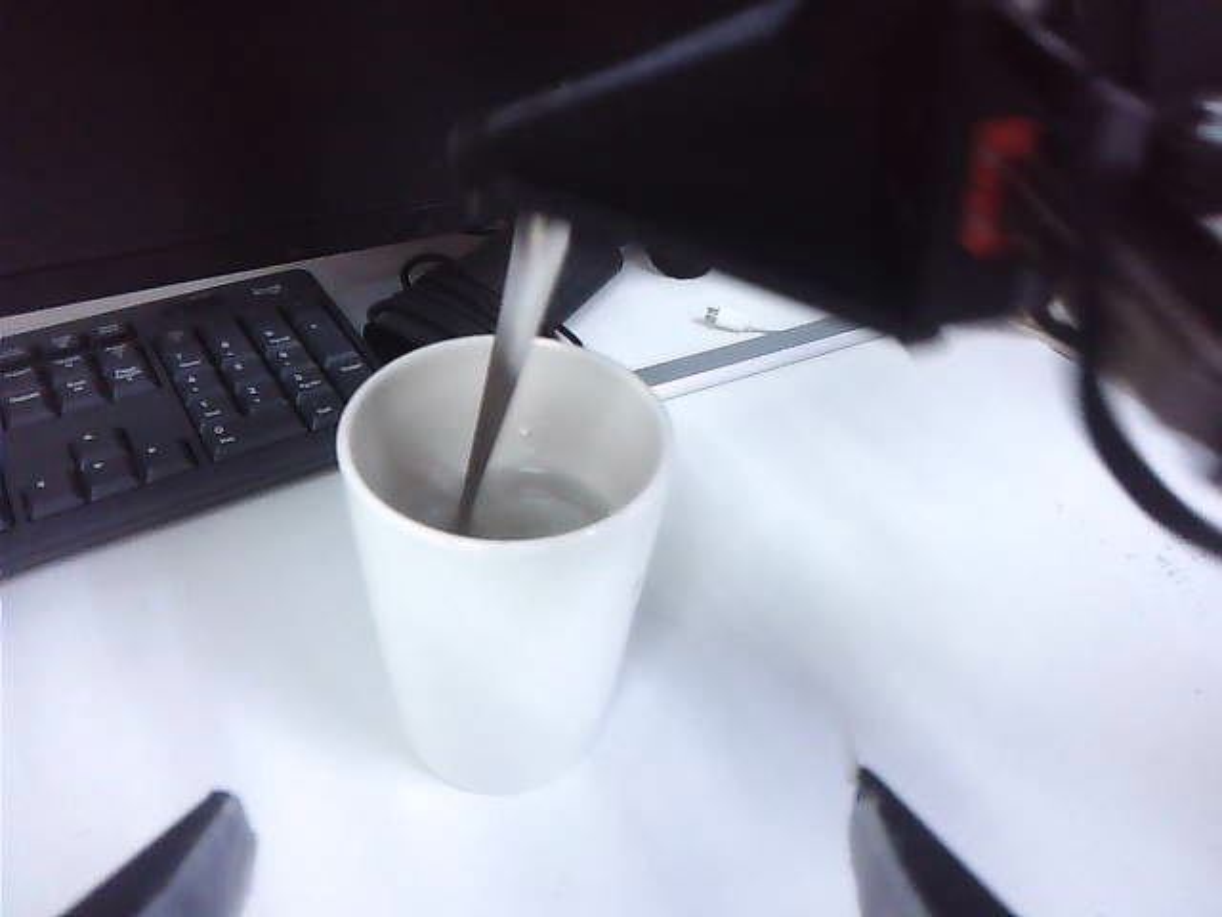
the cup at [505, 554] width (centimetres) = 7.3
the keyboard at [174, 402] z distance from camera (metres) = 0.344
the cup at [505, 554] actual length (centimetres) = 13.4
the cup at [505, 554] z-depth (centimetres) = 18.3
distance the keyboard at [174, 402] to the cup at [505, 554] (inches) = 8.9
